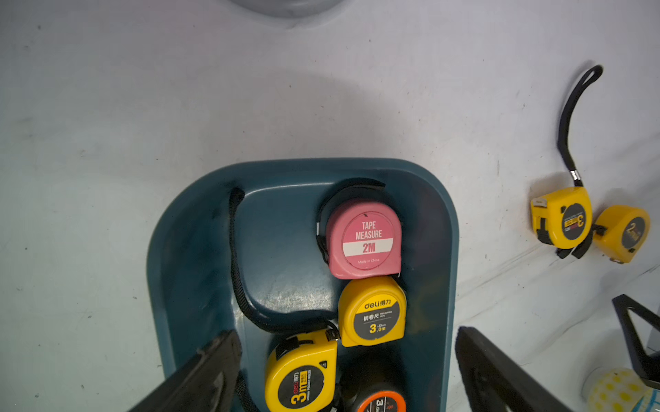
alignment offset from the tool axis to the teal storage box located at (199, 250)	left 8 cm, up 1 cm
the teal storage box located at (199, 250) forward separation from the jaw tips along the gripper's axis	5 cm
